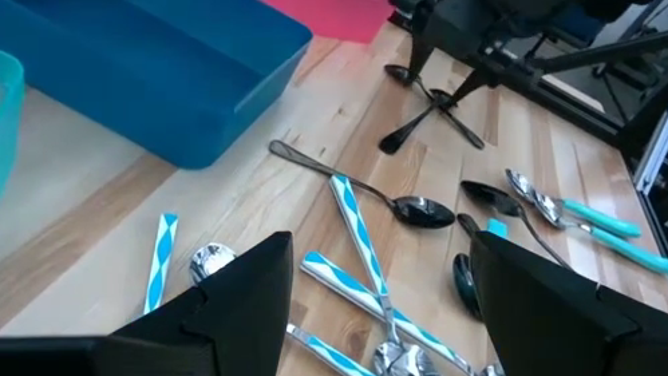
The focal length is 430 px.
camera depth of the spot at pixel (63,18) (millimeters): 388
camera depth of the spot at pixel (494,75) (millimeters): 443
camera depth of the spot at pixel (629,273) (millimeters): 461
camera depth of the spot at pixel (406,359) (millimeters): 263
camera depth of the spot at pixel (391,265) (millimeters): 338
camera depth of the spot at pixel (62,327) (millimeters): 222
